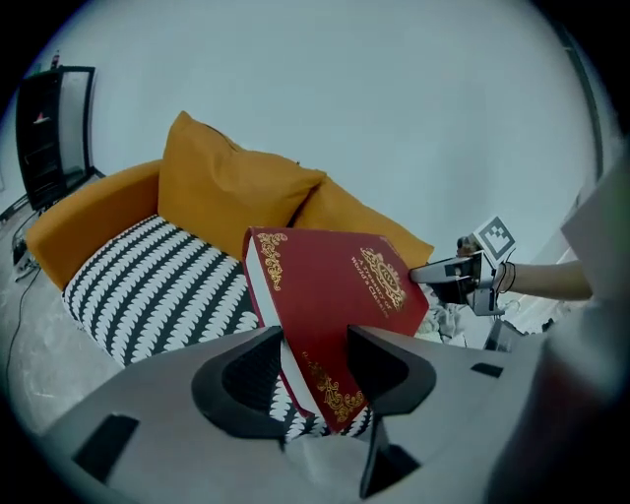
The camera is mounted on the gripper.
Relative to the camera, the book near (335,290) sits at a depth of 11.7 cm.
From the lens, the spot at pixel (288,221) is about 40.0 cm away.
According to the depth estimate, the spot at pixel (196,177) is 29.3 cm from the camera.
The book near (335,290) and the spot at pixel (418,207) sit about 58.9 cm from each other.
